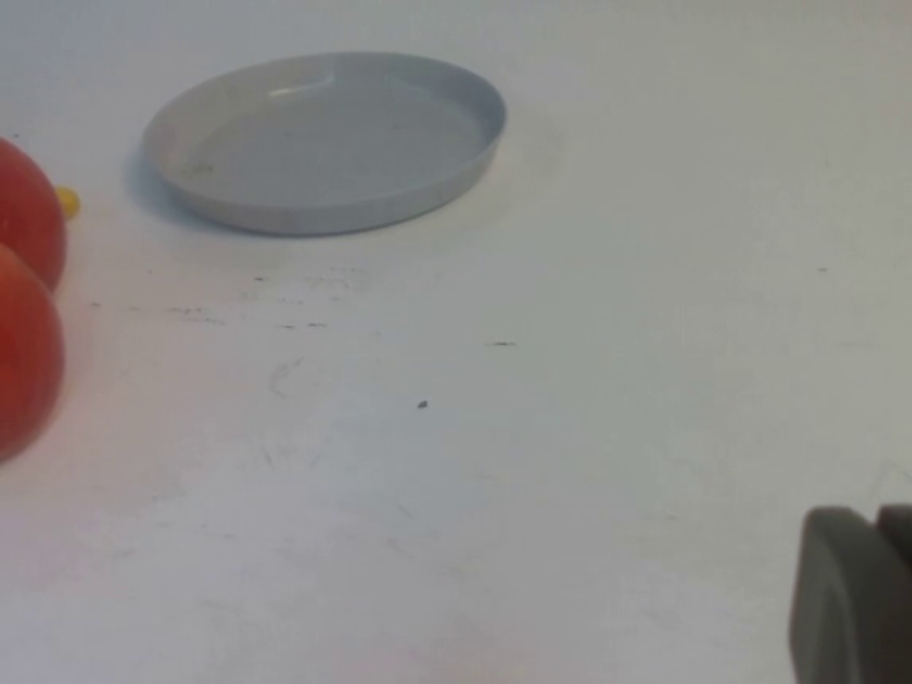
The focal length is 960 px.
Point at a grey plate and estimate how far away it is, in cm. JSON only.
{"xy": [330, 142], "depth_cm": 50.6}
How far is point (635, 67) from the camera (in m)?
0.580
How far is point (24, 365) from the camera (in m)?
0.307
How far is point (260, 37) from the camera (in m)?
0.642
